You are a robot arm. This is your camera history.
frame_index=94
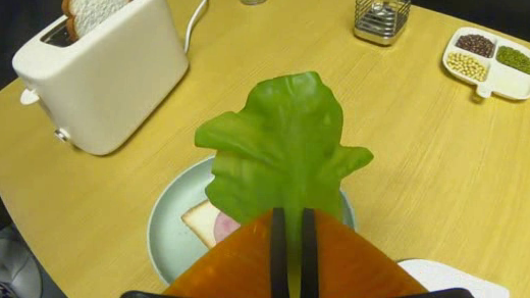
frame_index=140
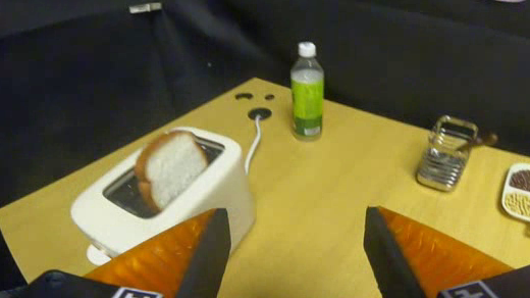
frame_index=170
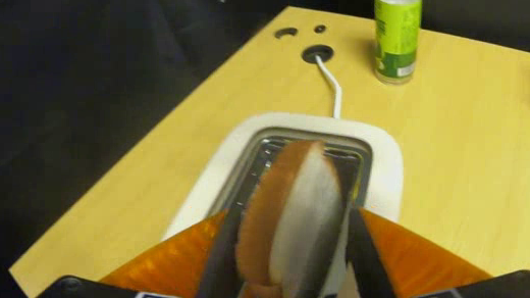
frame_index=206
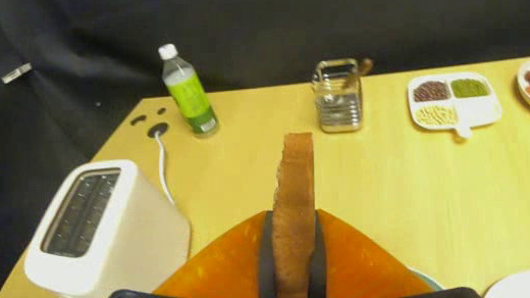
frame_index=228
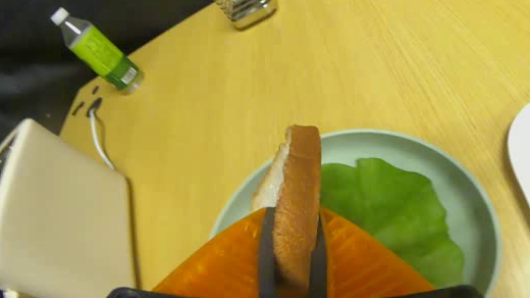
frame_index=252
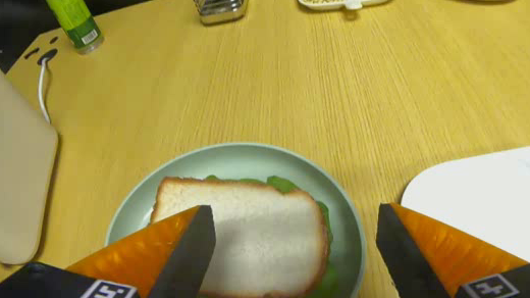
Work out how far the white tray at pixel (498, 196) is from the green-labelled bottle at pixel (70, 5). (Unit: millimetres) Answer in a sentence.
The estimated distance from the green-labelled bottle at pixel (70, 5) to the white tray at pixel (498, 196) is 661 mm.

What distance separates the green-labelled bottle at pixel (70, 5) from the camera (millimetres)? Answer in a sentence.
The camera sees the green-labelled bottle at pixel (70, 5) at a depth of 461 mm.

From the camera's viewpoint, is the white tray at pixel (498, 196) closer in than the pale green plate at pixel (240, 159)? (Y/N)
Y

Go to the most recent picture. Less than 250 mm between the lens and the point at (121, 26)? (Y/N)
N

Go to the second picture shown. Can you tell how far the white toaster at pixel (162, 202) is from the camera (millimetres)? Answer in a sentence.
The range from the camera to the white toaster at pixel (162, 202) is 310 mm.

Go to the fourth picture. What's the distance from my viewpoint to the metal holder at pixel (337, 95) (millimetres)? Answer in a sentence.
The camera is separated from the metal holder at pixel (337, 95) by 520 mm.

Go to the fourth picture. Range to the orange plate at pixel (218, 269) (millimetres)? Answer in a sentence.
Seen from the camera, the orange plate at pixel (218, 269) lies at a depth of 107 mm.

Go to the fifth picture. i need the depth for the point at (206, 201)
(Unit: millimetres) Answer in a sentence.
As far as I can tell, the point at (206, 201) is 311 mm from the camera.

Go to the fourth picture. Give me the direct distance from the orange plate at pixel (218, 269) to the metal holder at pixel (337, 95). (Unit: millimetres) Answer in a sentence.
Going straight from the orange plate at pixel (218, 269) to the metal holder at pixel (337, 95) covers 457 mm.

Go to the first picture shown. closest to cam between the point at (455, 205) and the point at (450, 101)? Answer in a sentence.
The nearer to the camera, of the point at (455, 205) and the point at (450, 101), is the point at (455, 205).

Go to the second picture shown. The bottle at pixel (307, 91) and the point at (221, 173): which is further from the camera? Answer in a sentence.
Comparing how far the bottle at pixel (307, 91) and the point at (221, 173) are from the camera, the farther is the bottle at pixel (307, 91).

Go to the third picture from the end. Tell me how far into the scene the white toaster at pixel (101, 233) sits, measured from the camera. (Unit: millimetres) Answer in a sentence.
Measured from the camera, the white toaster at pixel (101, 233) is 285 mm away.

